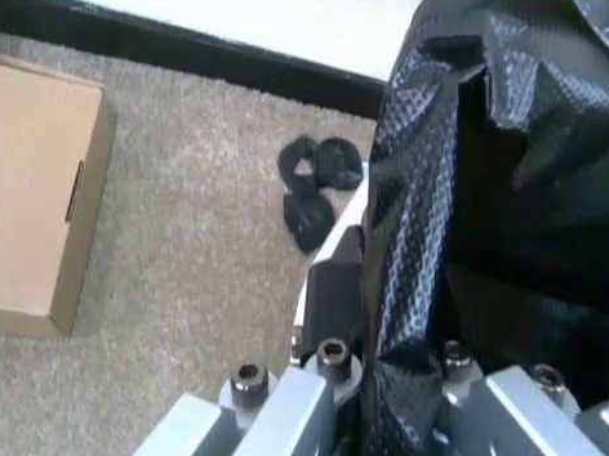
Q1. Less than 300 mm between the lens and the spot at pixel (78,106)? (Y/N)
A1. N

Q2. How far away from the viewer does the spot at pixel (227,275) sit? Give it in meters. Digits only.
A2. 0.460

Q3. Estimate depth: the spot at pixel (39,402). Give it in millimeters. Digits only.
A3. 374

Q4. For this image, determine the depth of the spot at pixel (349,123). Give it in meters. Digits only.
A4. 0.570

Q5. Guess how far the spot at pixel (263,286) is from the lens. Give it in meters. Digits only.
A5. 0.464

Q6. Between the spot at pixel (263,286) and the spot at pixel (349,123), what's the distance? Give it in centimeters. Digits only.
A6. 21.6

